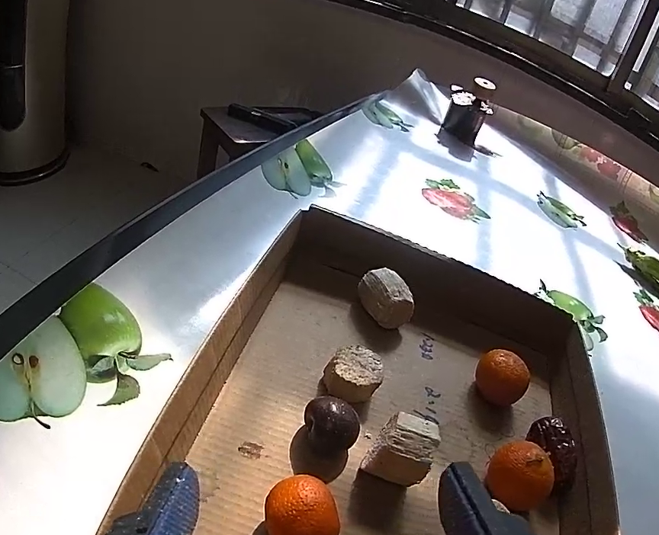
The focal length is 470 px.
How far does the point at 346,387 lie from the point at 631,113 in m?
1.33

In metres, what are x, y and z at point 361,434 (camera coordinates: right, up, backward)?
(0.016, -0.080, -0.216)

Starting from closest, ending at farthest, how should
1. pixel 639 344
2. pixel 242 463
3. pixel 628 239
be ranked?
pixel 242 463
pixel 639 344
pixel 628 239

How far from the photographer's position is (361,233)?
30.3 cm

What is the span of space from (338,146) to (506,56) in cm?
99.2

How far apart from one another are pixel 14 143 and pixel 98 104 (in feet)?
1.27

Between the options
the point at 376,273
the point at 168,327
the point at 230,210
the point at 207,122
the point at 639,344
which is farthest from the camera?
the point at 207,122

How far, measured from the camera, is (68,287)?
0.712 ft

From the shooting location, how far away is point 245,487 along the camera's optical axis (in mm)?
179

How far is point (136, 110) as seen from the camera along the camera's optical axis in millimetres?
1666

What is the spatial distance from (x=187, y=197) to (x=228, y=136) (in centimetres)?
87.7

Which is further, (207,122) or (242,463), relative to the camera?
(207,122)

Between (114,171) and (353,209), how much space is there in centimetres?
168.0

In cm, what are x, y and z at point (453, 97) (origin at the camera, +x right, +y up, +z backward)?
(18.3, 25.9, -65.5)

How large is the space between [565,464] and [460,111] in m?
0.55

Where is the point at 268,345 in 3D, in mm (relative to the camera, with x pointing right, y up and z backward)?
(-33, -42, -249)

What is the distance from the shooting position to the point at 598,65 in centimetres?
119.6

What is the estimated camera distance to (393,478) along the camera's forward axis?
188 mm

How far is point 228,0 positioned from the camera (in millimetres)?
1340

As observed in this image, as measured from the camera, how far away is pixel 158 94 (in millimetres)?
1602

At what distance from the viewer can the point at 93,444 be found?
174 mm

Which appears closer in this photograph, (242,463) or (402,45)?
(242,463)

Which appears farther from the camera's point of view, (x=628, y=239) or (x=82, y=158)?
(x=82, y=158)
